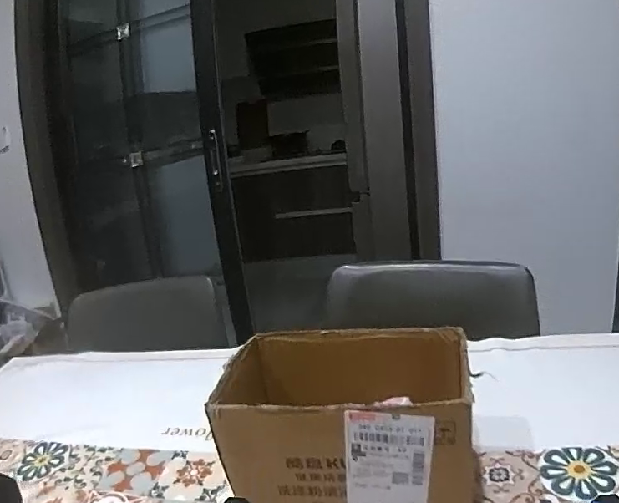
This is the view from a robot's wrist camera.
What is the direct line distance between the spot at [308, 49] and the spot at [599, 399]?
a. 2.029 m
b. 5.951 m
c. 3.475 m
c. 3.475 m
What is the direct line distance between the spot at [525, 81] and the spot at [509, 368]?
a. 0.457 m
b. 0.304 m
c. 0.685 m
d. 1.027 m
d. 1.027 m
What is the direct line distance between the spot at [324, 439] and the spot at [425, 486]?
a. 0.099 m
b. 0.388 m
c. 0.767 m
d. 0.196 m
a. 0.099 m
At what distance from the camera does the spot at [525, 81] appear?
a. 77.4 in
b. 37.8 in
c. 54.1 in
c. 54.1 in
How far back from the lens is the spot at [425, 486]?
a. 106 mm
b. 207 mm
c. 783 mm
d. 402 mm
d. 402 mm
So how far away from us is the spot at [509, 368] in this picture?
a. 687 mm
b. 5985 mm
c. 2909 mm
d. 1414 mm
a. 687 mm
